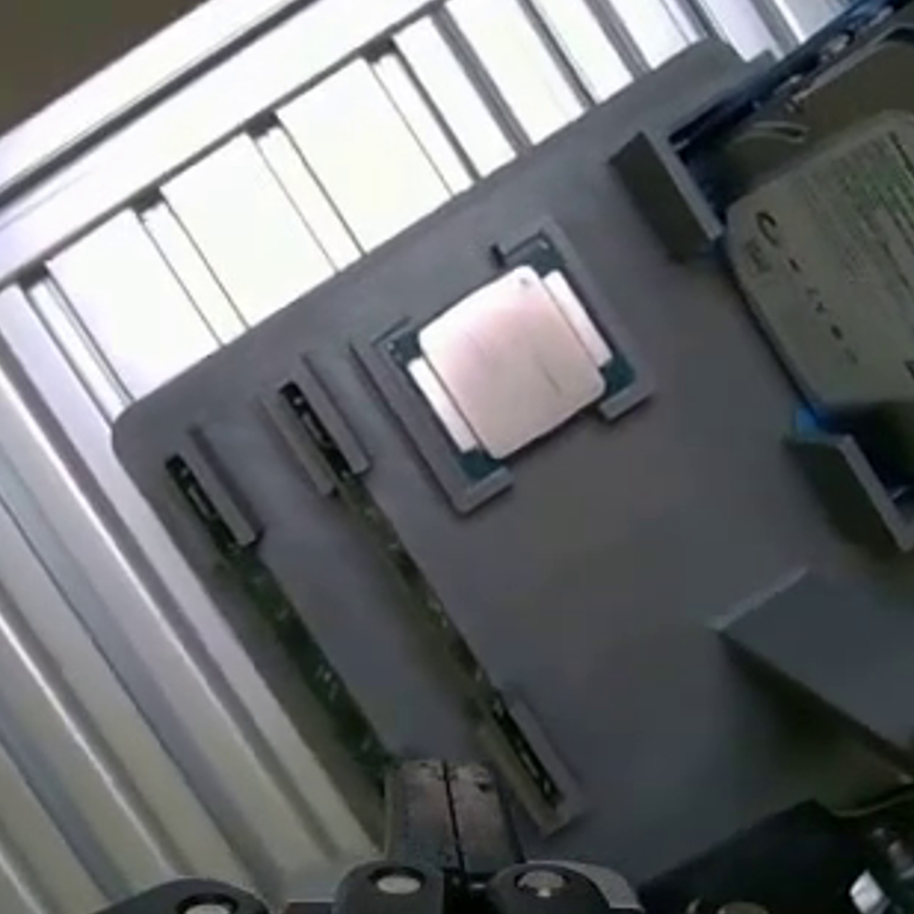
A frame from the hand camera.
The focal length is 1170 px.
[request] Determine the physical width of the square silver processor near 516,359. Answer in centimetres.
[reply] 4.9 centimetres.
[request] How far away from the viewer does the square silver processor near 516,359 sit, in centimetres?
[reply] 31.4 centimetres.
